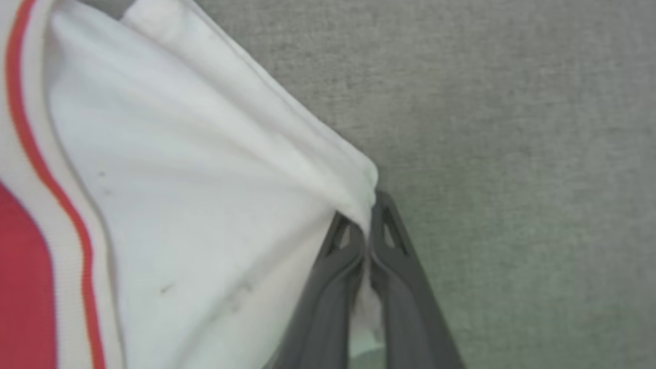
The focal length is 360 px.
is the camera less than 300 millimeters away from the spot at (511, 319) Yes.
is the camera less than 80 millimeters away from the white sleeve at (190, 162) No.
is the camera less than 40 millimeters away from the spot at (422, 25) No.
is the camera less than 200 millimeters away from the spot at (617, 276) Yes.
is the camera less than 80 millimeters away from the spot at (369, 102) No.
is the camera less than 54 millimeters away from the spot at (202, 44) No.
